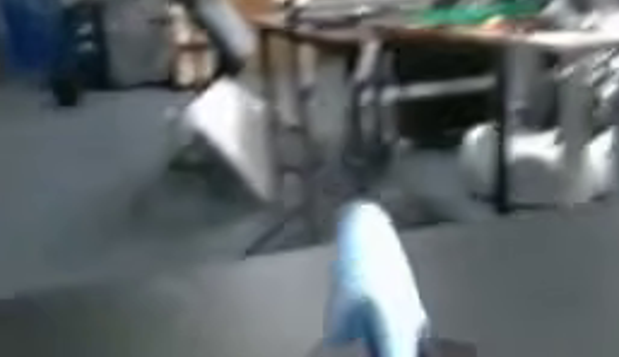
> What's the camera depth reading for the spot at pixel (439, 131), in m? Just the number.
4.12
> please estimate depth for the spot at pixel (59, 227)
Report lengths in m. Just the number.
3.18
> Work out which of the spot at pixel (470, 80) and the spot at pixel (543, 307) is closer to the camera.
spot at pixel (543, 307)
